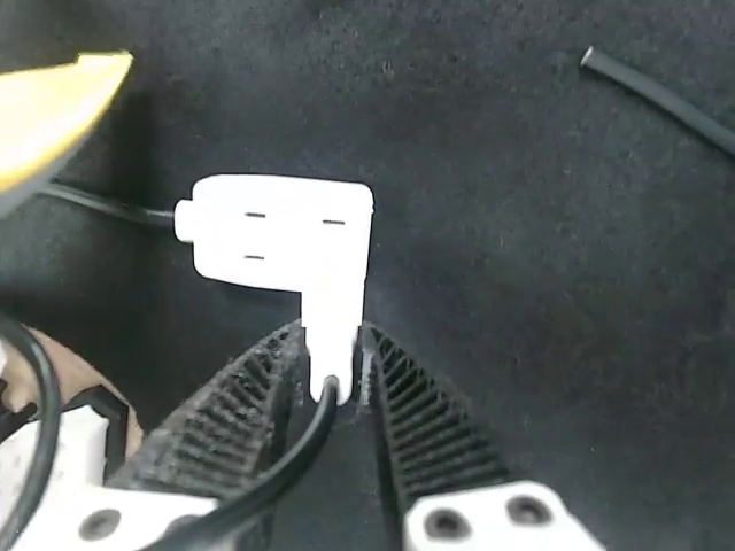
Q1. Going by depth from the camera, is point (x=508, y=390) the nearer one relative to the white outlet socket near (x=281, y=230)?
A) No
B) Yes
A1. A

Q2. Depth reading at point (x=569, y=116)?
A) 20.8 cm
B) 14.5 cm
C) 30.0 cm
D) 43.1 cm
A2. B

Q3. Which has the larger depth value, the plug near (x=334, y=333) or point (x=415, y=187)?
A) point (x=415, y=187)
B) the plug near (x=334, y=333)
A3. A

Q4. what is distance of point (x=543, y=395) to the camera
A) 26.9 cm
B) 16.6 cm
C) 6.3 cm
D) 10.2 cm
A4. B

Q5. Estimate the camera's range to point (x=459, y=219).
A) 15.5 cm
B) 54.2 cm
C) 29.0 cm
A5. A

